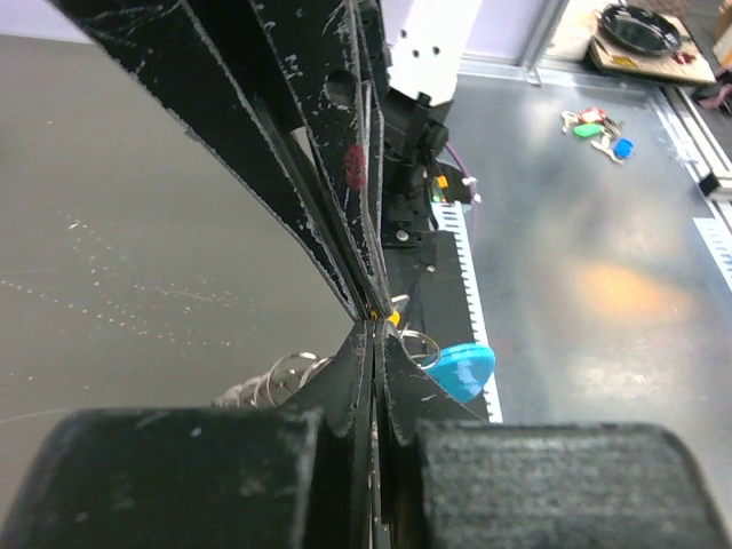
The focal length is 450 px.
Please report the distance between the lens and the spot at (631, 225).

23.4 inches.

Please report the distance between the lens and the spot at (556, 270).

21.0 inches.

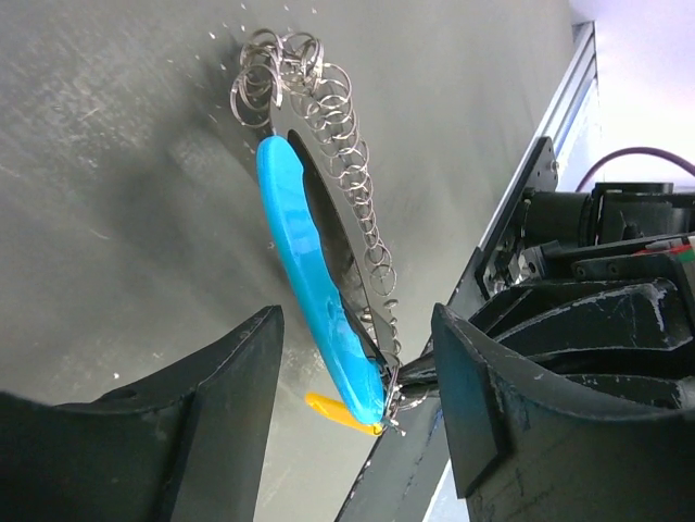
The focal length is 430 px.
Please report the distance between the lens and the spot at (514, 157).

16.6 inches.

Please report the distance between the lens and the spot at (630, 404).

2.7 inches.

